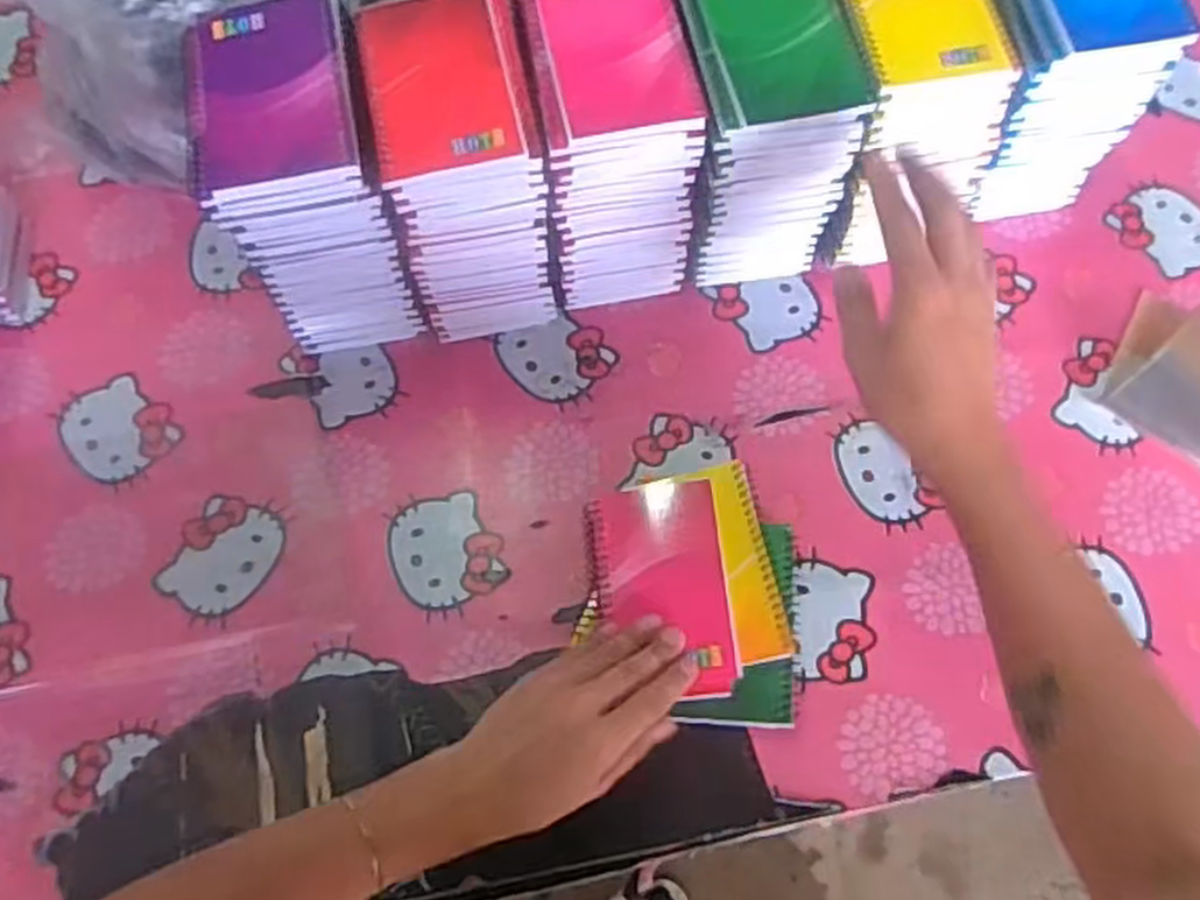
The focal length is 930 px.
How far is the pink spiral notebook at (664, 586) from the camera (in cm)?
59.3
